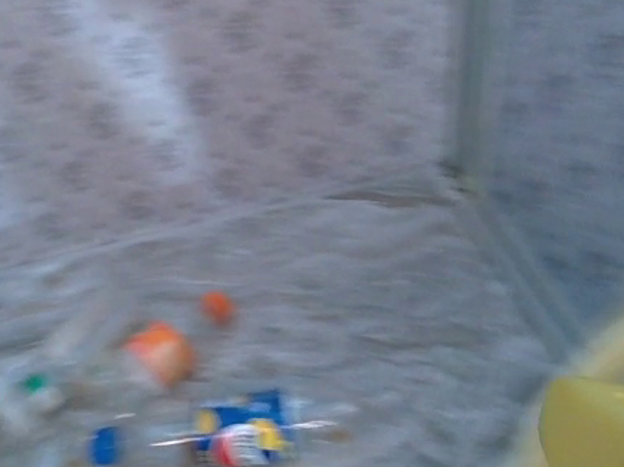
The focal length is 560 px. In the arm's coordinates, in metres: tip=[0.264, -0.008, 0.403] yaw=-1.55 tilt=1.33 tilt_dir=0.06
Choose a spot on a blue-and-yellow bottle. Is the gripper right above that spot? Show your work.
Blue-and-yellow bottle: pixel (246, 431)
Where the gripper would land: below the picture
Error right in the picture ≈ -0.071 m
Error up in the picture ≈ 0.176 m
Picture right, in the arm's axes = (cos(yaw), sin(yaw)) = (cos(-1.55), sin(-1.55)) = (0.021, -1.000)
Picture up, in the arm's axes = (-sin(yaw), cos(yaw)) = (1.000, 0.021)
Move = error right × picture right + error up × picture up = -0.071 × (0.021, -1.000) + 0.176 × (1.000, 0.021) = (0.175, 0.075) m
Target = tip + move = (0.264, -0.008) + (0.175, 0.075) = (0.439, 0.067) m
Length of the move = √(0.175² + 0.075²) = 0.190 m
Lined up (within 0.02 m)? 0.190 ≥ 0.02, so no
